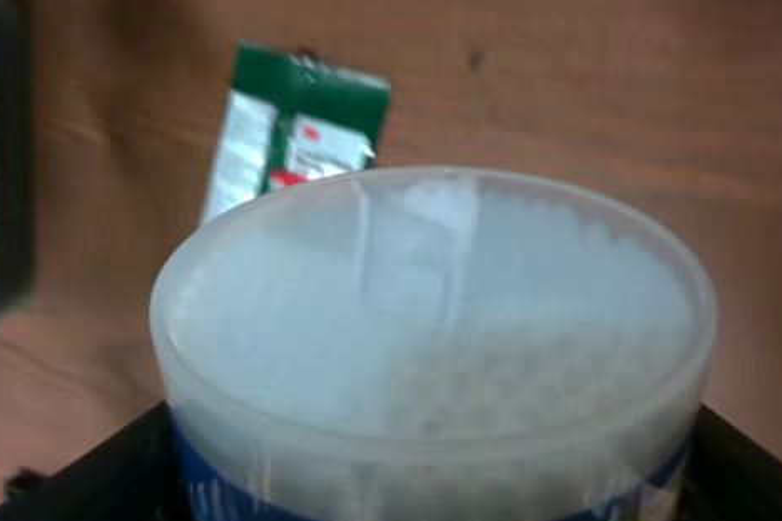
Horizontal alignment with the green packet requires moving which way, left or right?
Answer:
left
